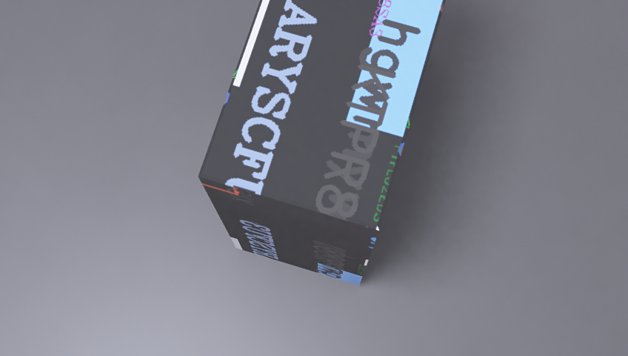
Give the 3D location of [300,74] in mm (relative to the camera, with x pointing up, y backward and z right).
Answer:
(25, -199, -3)

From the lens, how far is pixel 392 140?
194mm

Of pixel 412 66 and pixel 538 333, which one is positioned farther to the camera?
pixel 538 333

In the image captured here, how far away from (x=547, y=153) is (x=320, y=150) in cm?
12.8

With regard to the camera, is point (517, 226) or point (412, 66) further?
point (517, 226)

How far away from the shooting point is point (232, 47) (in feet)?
0.997

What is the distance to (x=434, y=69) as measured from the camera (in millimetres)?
301

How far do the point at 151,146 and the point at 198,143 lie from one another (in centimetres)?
1.6

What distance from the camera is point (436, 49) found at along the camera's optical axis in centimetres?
30.3

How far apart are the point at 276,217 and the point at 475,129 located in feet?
0.362

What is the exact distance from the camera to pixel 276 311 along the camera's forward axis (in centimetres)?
27.9

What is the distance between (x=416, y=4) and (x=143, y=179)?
0.129m

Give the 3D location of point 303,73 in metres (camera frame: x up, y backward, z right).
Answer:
(0.025, -0.199, -0.003)

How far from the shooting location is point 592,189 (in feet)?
0.950

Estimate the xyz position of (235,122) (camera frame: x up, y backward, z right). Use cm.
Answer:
(1.3, -19.6, -1.8)

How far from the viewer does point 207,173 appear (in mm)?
193

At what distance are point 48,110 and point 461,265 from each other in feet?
0.509

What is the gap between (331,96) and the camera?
7.77 inches

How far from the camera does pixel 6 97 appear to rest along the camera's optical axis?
29.9 cm

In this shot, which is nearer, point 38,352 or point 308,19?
point 308,19

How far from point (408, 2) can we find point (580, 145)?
119 mm
